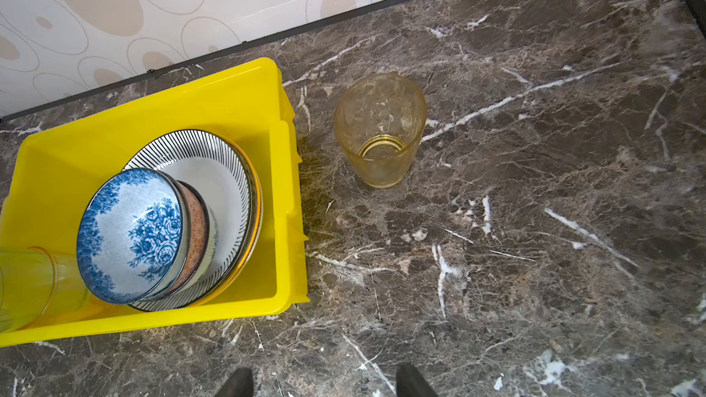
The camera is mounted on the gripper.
Considering only the image's vertical axis, the way the blue-floral bowl near (x=133, y=232) lies from the yellow plastic bin near (x=235, y=104) is down.
Sideways direction for the blue-floral bowl near (x=133, y=232) to reach alignment with the gripper, in image terms: right.
Side of the yellow plastic bin near (x=235, y=104) the gripper is on (as seen in the image): right
